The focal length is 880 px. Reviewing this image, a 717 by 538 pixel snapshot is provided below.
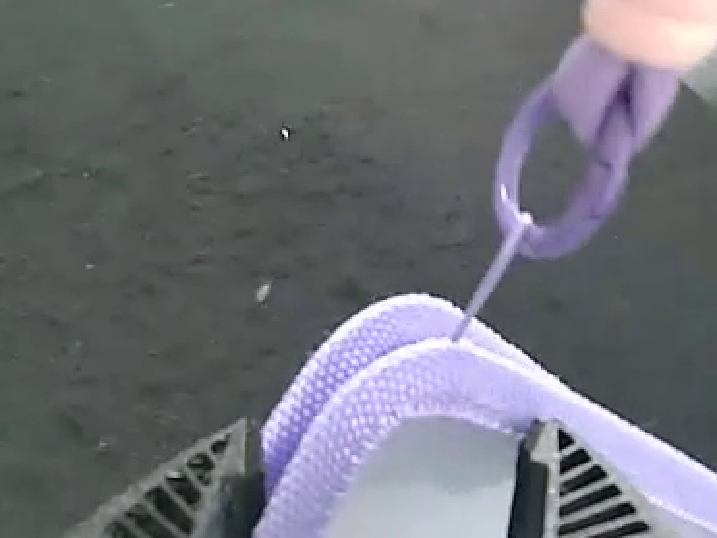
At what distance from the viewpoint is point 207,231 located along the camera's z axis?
38.7cm

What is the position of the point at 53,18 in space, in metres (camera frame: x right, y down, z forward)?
(-0.161, -0.132, 0.462)

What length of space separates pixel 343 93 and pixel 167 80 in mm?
92

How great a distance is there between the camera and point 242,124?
17.19 inches

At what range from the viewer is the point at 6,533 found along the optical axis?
287 mm

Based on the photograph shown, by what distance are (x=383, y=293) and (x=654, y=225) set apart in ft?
0.500

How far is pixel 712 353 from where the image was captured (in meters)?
0.396

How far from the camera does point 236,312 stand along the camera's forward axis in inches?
14.26

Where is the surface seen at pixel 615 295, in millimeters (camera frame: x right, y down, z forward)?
(118, 12, 409)

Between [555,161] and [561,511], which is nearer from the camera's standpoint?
[561,511]

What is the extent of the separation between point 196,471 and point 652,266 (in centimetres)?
34.5

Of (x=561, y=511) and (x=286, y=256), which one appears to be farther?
(x=286, y=256)

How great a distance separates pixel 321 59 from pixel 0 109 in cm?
16.9

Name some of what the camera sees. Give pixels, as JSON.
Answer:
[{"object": "purple cord", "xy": [569, 163]}]

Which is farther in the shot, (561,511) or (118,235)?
(118,235)

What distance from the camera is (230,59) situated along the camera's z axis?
467 millimetres

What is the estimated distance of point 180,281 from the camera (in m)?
0.367

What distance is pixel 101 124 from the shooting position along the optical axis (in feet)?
1.373
